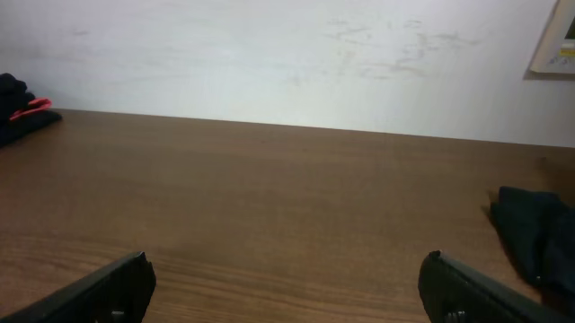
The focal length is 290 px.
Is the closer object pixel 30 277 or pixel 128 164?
pixel 30 277

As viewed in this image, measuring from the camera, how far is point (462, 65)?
1.720ft

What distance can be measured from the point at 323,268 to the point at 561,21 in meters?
0.53

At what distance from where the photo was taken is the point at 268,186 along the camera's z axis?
17.01 inches

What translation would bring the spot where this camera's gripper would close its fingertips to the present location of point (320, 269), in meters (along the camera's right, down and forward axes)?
(0.037, 0.078, 0.207)

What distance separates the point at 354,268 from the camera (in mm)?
304

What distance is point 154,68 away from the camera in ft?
2.01

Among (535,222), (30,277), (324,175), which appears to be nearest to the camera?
(30,277)

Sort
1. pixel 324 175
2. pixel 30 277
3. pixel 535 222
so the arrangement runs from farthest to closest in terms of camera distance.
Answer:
pixel 324 175 > pixel 535 222 > pixel 30 277

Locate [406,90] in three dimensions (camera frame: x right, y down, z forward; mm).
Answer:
(235, -136, 562)

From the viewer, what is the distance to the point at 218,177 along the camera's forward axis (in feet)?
1.47

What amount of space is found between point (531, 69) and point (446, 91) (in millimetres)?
136

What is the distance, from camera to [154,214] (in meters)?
0.37

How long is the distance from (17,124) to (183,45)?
1.154 ft

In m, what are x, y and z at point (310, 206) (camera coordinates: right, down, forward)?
(0.034, 0.062, 0.392)

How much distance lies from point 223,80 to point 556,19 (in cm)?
57.7

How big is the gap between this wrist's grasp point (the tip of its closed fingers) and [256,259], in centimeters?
23.0

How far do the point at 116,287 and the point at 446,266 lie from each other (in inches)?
3.57

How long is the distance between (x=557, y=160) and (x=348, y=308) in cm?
52.3

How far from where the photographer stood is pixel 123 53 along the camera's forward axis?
60.4 cm

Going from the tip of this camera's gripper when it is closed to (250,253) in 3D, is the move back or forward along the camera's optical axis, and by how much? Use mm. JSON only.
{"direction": "forward", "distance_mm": 224}

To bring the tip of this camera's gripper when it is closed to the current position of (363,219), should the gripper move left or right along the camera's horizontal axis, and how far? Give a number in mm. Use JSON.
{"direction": "right", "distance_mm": 100}

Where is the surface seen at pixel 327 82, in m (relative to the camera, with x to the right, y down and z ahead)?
(0.084, -0.154, 0.578)

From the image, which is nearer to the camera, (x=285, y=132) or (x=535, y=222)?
(x=535, y=222)

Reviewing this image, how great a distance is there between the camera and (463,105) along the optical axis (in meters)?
0.56

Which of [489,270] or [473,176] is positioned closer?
[489,270]

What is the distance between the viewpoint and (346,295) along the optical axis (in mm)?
276
